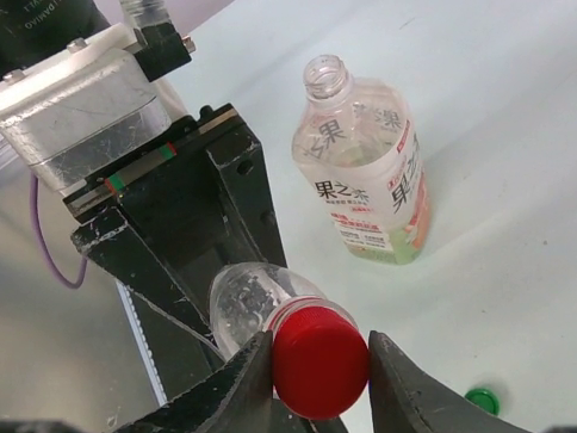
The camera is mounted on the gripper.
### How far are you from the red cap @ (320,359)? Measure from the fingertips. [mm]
14 millimeters

